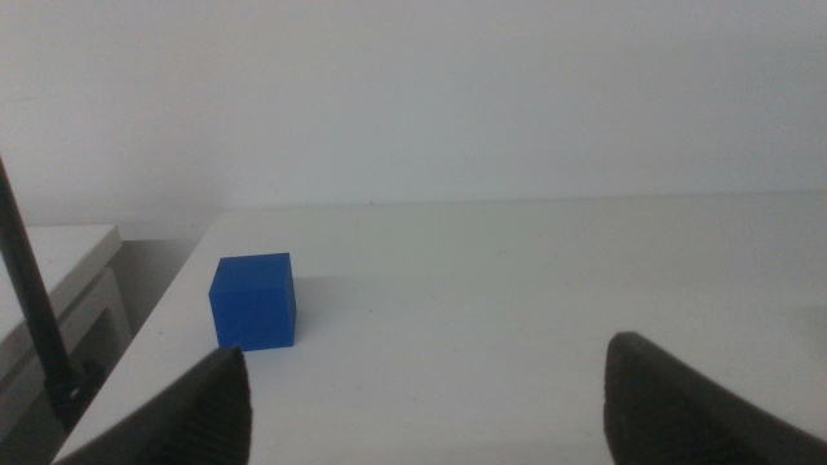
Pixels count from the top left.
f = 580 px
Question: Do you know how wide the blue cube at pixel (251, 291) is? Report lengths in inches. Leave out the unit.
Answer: 2.2

